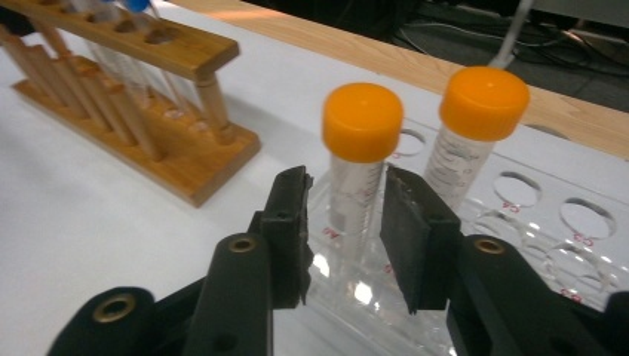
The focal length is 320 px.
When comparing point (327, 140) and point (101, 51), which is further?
point (101, 51)

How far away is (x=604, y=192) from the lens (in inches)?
8.28

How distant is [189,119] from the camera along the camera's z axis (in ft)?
0.82

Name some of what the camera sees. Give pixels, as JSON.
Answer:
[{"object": "clear plastic rack", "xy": [534, 244]}]

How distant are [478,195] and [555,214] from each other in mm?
46

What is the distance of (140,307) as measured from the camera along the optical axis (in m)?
0.06

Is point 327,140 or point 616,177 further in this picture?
point 616,177

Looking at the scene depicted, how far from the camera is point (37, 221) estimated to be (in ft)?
0.69

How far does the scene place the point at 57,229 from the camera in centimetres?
20.5

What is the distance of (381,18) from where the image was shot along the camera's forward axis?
4.914 feet

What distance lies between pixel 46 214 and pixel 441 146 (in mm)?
248

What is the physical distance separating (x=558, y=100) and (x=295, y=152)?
0.864 feet

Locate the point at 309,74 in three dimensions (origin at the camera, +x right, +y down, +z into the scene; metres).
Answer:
(-0.004, -0.100, 0.315)

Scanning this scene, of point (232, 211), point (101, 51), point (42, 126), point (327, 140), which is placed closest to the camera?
point (327, 140)

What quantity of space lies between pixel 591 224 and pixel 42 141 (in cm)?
40.2

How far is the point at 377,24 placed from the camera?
4.925 feet

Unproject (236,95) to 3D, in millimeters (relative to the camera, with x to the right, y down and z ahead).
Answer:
(-71, -75, 297)

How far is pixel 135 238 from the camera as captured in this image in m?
0.20
